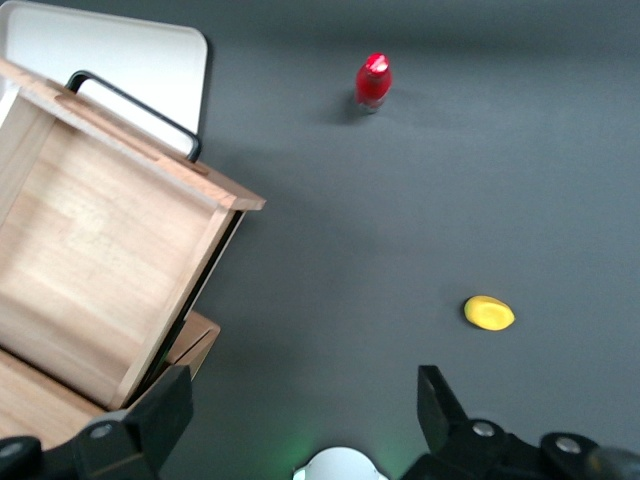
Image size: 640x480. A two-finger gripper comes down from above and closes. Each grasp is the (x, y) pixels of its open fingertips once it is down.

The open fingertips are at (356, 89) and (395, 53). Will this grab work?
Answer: Yes

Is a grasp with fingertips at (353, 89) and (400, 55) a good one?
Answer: Yes

